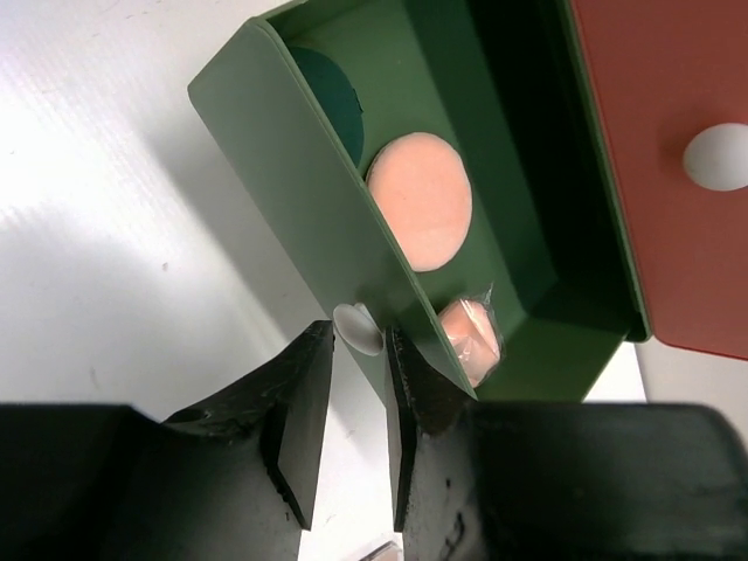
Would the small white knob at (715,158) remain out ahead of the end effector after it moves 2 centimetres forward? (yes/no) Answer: Yes.
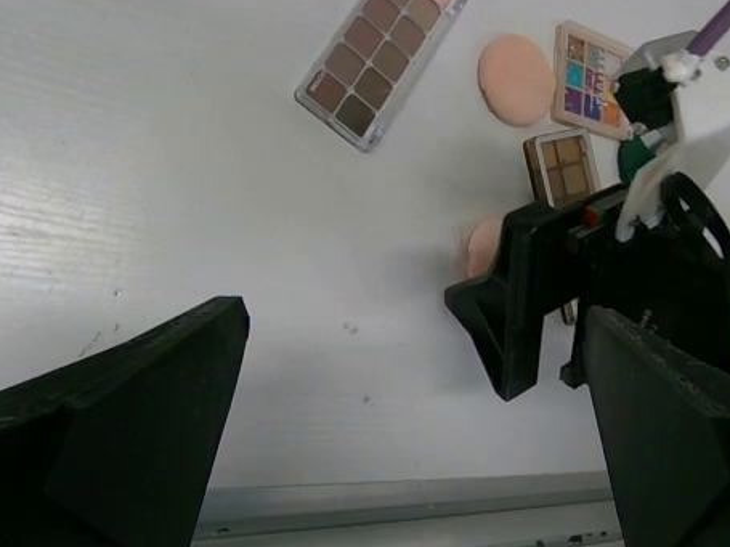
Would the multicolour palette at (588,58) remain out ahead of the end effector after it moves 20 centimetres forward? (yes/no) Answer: Yes.
